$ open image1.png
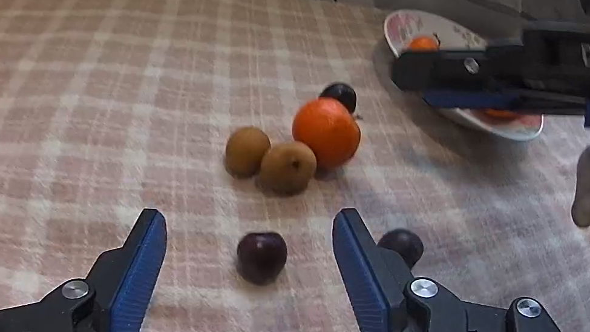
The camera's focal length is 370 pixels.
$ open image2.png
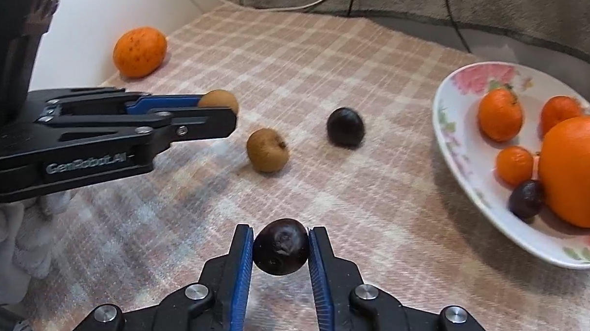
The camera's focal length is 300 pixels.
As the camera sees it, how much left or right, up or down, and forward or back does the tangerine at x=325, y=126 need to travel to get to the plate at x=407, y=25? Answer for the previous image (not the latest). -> right: 11.4 centimeters, up: 9.7 centimeters, forward: 13.9 centimeters
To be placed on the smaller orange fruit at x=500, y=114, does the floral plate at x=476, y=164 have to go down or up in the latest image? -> up
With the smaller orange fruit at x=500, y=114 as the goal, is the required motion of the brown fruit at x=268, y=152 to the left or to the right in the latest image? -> right
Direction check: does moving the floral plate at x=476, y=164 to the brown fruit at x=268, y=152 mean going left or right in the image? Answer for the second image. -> left
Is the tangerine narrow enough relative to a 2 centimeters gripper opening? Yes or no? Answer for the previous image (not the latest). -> no
